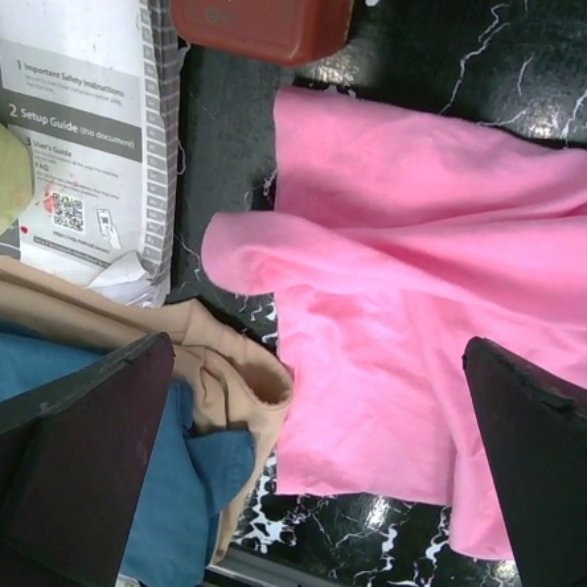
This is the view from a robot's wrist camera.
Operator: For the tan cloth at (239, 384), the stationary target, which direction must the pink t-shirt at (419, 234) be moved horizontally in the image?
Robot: Left
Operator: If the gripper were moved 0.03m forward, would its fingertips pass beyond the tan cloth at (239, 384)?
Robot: No
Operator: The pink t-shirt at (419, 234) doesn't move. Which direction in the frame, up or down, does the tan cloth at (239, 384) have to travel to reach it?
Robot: Up
